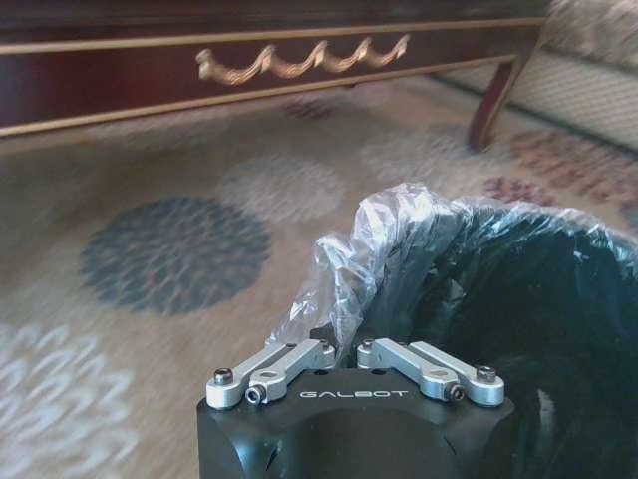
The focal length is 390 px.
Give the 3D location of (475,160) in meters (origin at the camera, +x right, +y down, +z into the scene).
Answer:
(0.504, -0.278, 1.285)

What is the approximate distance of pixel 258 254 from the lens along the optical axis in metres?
0.826

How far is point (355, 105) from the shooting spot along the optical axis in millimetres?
1581

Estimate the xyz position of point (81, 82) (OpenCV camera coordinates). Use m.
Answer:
(-0.310, -0.210, 0.503)

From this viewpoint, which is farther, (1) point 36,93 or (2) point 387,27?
(2) point 387,27

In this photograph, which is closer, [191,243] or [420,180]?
[191,243]

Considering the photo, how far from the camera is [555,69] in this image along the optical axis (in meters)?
1.497

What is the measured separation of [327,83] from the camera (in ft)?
2.472

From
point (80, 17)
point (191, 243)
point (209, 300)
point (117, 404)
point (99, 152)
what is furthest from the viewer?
point (99, 152)

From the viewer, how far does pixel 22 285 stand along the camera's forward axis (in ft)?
2.290

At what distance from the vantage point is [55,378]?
571mm

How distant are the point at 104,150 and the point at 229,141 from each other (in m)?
0.355

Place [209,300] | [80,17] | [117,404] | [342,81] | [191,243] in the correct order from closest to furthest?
[80,17], [117,404], [209,300], [342,81], [191,243]

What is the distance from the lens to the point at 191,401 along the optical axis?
56.3 cm

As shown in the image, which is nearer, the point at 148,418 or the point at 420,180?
the point at 148,418

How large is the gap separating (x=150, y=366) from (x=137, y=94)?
40.4cm

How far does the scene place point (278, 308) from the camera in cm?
71.4

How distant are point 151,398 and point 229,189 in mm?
578

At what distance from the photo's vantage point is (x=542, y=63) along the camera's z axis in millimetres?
1521

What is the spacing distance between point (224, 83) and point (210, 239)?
343 millimetres

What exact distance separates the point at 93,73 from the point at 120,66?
0.035 m

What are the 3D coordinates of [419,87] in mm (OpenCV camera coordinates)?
(464, -747, 1856)

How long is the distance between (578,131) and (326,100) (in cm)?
102.4
